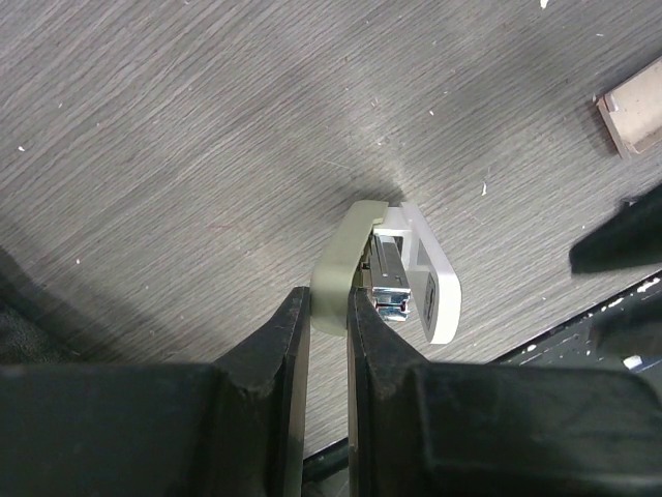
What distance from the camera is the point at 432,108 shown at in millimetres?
233

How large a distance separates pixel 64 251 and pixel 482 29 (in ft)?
0.928

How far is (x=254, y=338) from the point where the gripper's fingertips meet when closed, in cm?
5.7

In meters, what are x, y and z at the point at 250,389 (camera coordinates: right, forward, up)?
(-0.009, 0.044, -0.015)

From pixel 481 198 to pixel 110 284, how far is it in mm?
245

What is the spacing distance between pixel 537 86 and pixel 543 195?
0.065 meters

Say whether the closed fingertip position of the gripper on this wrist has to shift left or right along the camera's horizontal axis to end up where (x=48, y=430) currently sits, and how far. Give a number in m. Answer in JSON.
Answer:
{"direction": "left", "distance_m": 0.020}

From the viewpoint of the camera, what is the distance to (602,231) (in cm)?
11.6

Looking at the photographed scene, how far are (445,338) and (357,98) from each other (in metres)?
0.148

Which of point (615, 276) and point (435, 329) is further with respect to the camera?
point (615, 276)

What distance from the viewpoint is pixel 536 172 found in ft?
0.809

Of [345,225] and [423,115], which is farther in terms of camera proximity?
[423,115]

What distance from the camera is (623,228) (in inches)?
4.37

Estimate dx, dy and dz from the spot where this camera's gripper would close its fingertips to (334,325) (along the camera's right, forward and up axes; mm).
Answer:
(4, -4, -10)

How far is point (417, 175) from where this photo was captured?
24.6 centimetres

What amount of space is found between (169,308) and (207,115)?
0.128 m

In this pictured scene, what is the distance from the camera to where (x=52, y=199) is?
0.806 feet

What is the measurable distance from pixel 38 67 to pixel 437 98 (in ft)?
0.731

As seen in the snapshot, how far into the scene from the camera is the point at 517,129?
0.782ft

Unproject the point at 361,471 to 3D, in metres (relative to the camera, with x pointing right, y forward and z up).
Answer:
(0.006, 0.074, -0.040)

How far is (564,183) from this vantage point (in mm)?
249

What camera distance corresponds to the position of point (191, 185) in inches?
9.65

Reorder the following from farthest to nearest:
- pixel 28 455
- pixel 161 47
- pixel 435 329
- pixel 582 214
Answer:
1. pixel 582 214
2. pixel 161 47
3. pixel 435 329
4. pixel 28 455

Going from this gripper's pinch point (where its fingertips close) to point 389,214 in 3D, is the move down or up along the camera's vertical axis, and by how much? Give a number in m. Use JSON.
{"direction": "up", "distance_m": 0.035}

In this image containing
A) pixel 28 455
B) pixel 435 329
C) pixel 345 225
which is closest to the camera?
pixel 28 455

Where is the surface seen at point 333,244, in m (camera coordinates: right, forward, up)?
(0.001, 0.165, 0.002)
